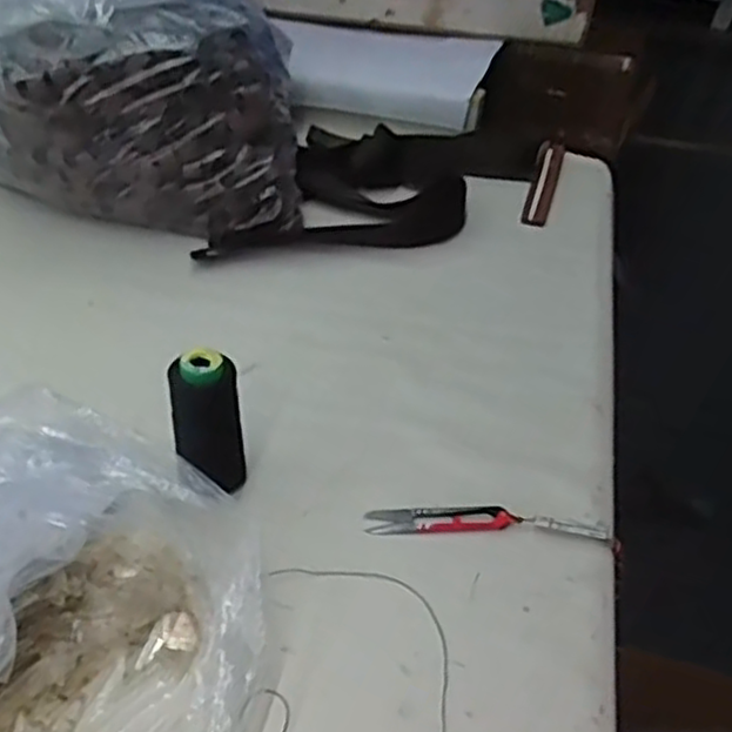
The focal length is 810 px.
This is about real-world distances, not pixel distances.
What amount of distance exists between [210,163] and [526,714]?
63.1 centimetres

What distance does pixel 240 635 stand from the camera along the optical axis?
47.7 cm

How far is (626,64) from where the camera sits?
2733 millimetres

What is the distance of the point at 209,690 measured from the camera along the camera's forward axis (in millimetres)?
445

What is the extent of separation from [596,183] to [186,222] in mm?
524

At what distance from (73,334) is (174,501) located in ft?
1.20

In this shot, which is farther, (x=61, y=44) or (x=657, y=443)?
(x=657, y=443)

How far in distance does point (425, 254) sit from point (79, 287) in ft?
1.24

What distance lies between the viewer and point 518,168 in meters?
1.11

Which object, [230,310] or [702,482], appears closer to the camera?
[230,310]

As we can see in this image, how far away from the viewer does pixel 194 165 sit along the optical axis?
866mm

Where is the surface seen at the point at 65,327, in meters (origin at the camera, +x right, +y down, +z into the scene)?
(-0.302, -0.036, 0.812)

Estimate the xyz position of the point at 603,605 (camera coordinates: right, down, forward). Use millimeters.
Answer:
(163, 165, 546)

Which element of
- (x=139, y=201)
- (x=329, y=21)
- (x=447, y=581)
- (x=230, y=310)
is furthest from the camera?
(x=329, y=21)

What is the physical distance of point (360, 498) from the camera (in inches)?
24.48

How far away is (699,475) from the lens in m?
1.88

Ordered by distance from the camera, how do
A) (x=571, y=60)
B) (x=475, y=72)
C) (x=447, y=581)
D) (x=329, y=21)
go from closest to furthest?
(x=447, y=581)
(x=475, y=72)
(x=329, y=21)
(x=571, y=60)

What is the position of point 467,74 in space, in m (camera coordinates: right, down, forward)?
(0.134, -0.384, 1.174)

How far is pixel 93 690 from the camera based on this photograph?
471 millimetres

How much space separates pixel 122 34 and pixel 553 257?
0.50 m

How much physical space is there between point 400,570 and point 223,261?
1.464ft

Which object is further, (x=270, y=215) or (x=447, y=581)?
(x=270, y=215)

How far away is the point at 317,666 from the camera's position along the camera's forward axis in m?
0.50
